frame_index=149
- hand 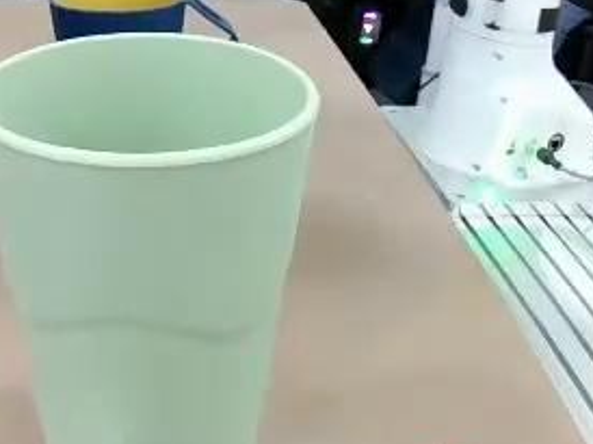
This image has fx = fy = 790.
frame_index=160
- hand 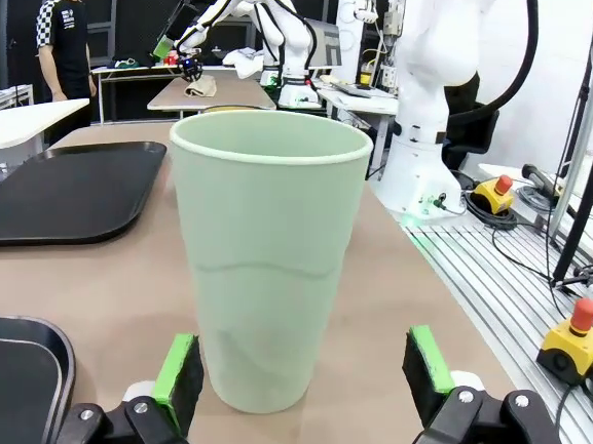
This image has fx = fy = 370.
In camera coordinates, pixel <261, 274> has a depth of 14.4 centimetres.
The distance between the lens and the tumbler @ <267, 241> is 13.6 centimetres.
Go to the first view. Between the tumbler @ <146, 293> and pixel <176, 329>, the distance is 1.4 centimetres.
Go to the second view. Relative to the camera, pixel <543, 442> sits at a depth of 6.5 centimetres.
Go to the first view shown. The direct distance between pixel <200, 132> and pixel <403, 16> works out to 246.1 centimetres.
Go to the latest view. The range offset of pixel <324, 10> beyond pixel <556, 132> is 159.6 centimetres.
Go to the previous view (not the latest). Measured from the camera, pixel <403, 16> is 256.4 centimetres away.
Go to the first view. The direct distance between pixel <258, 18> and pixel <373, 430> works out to 59.3 centimetres.
